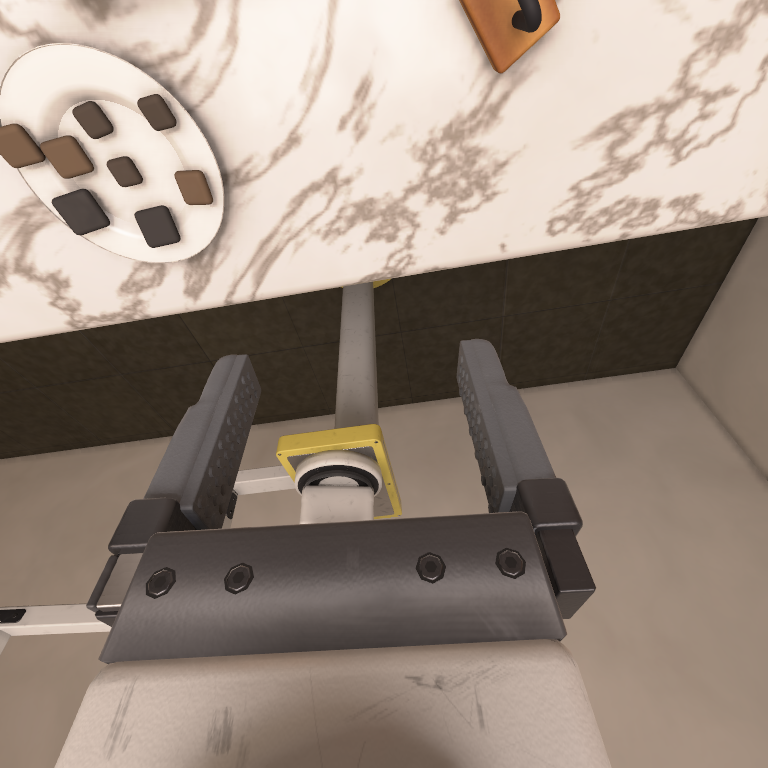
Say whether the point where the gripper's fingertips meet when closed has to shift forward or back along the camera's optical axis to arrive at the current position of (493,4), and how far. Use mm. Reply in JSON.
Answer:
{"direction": "forward", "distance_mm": 147}

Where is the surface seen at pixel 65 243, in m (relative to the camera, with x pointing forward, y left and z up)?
(0.414, 0.345, 0.152)

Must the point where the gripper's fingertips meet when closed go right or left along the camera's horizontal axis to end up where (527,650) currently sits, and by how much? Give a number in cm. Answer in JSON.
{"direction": "right", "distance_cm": 2.9}

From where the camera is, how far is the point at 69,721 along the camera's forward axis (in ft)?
4.392

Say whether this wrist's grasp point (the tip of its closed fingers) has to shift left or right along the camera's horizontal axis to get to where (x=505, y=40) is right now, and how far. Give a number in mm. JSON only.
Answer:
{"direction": "right", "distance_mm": 102}

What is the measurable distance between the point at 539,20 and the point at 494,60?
5.5cm

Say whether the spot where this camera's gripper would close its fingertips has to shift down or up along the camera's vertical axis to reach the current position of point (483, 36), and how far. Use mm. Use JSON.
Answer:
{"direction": "up", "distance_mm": 257}

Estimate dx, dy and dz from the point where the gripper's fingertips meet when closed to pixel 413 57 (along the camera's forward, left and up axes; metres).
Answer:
(0.183, -0.034, 0.261)

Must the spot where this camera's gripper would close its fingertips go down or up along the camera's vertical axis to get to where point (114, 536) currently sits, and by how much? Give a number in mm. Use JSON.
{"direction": "down", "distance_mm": 37}

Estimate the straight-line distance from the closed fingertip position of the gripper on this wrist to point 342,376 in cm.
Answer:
76.4

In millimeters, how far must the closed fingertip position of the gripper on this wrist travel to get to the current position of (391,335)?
1604

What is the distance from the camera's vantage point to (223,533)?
0.069 m

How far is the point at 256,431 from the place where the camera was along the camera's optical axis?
2111 mm

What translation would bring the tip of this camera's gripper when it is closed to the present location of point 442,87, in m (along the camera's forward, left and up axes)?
(0.198, -0.060, 0.249)

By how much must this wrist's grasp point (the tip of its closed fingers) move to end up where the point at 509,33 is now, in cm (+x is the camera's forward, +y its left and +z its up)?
(15.9, -10.4, 25.8)

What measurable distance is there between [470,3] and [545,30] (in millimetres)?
61

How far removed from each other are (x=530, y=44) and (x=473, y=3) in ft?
0.174

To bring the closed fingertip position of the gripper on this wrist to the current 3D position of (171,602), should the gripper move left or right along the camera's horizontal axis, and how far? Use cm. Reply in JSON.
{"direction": "left", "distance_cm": 2.4}

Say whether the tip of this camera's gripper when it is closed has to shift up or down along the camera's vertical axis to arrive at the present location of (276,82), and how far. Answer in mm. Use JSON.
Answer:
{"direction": "up", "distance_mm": 247}

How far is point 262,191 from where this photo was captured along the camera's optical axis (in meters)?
0.383
